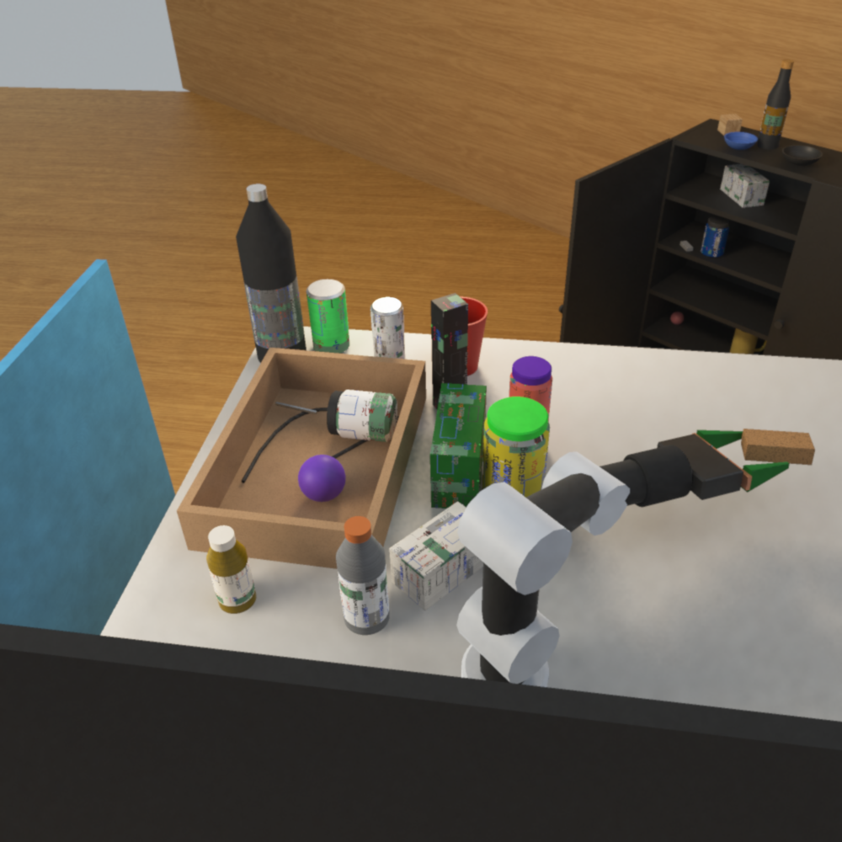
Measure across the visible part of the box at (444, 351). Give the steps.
Actual size: about 5.3 cm
Endpoints: (432, 351), (466, 351)
Apparent size = 466 - 432 = 34 px
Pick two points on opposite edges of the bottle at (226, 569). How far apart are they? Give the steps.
Actual size: about 4.5 cm
Endpoints: (211, 574), (248, 564)
Apparent size = sqrt((248 - 211)^2 + (574 - 564)^2) = 38 px
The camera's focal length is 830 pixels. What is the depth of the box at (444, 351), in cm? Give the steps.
Distance = focal length * actual size / apparent size = 830 * 5.3 / 34 = 129.4 cm
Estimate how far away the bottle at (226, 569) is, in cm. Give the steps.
Distance = focal length * actual size / apparent size = 830 * 4.5 / 38 = 98.3 cm
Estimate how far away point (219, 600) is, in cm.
102.7
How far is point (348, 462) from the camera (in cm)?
124.3
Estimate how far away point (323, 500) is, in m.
1.156
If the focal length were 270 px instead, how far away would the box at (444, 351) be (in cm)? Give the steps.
Distance = focal length * actual size / apparent size = 270 * 5.3 / 34 = 42.1 cm
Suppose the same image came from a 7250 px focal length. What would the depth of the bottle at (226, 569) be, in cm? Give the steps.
Distance = focal length * actual size / apparent size = 7250 * 4.5 / 38 = 858.6 cm
